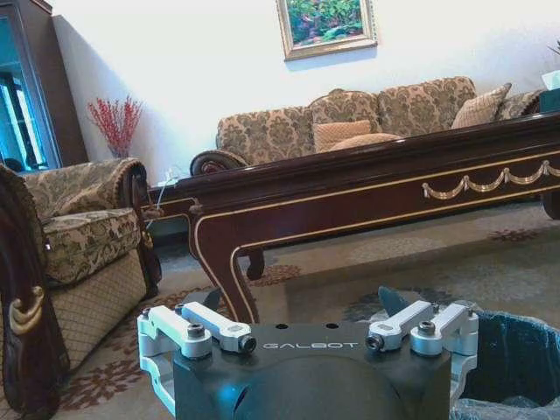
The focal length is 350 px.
Question: For pixel 15,402 and pixel 200,115, which is farther from the camera?
Answer: pixel 200,115

Question: For pixel 224,190 and pixel 451,120, which is farther from the camera?
Answer: pixel 451,120

Question: Report the depth value at pixel 103,42. Report lengths in feet. Digits only.
Answer: 9.3

Question: Depth reading at pixel 246,158 (feet)? Digits only.
Answer: 8.7

Question: Quick one: depth of pixel 504,38 (feet)? Digits only.
Answer: 9.7

Question: Taking depth into account, what's the distance between pixel 200,115 and pixel 15,402 (feet)? Digits only.
Answer: 8.2

